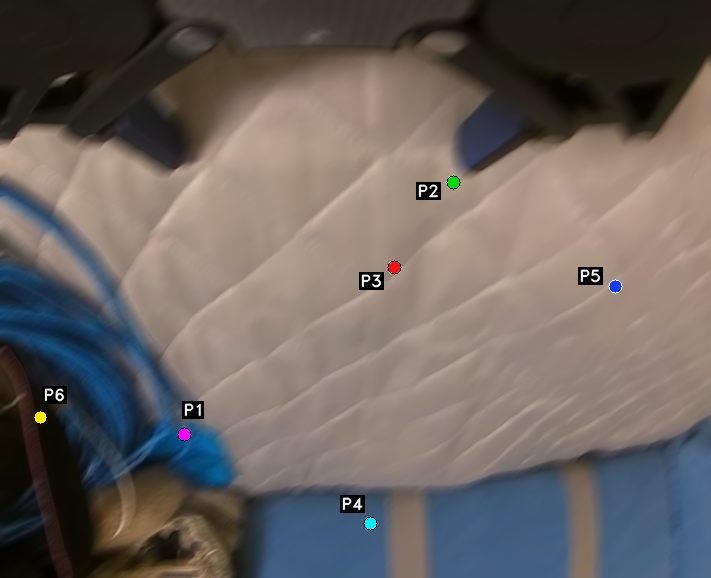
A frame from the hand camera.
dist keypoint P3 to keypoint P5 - 131 mm.
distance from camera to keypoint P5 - 207 mm.
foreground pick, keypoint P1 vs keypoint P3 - Keypoint P3.
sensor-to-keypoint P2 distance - 156 mm.
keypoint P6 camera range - 207 mm.
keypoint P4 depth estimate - 419 mm.
